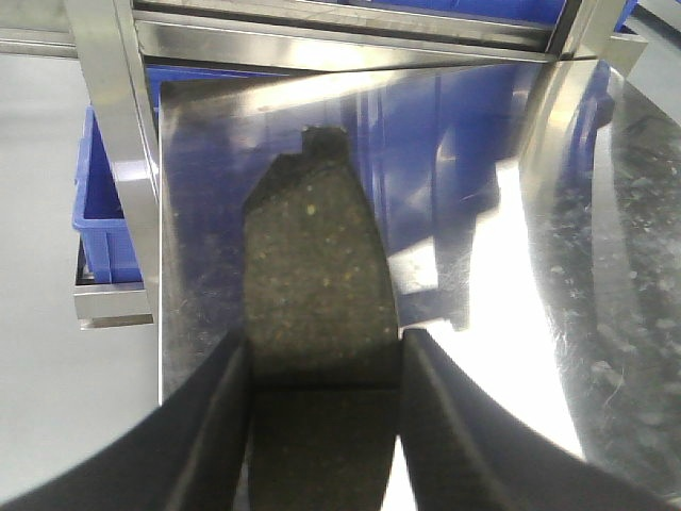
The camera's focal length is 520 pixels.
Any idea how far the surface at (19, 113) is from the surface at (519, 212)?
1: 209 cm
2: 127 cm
1
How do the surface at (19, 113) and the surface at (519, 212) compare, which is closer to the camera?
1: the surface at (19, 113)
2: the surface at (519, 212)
2
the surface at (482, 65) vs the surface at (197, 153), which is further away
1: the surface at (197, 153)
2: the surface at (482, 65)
2
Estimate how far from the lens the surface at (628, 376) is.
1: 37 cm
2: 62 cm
1
